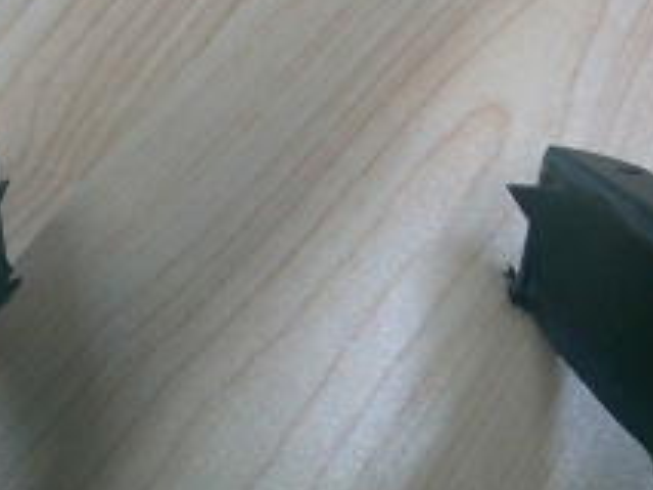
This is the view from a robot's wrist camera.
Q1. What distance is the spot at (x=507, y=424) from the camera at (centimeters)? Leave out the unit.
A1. 10.6

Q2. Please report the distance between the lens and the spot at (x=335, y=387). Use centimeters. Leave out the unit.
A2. 10.4

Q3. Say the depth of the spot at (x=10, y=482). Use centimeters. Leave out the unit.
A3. 9.1

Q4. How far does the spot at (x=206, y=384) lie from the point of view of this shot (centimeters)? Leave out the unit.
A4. 10.0

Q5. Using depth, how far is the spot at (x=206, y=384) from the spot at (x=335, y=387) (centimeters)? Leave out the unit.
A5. 1.9

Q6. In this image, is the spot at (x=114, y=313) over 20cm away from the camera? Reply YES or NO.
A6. NO

